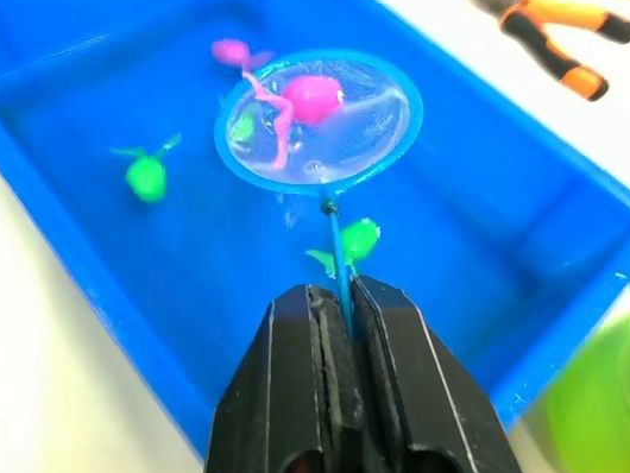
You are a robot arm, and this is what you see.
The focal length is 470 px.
Depth-wise, pixel (x=61, y=100) exceeds pixel (x=376, y=412) by 20 centimeters.
A straight line from the pink fish near (x=310, y=95) to pixel (x=376, y=412) would be 14 centimeters long.
The camera sees pixel (x=114, y=421) at a depth of 20 centimeters.
The segment joining pixel (x=239, y=159) and pixel (x=114, y=421) has a length of 13 centimeters.
In this image, the depth of the pink fish near (x=310, y=95) is roughly 18 centimeters.
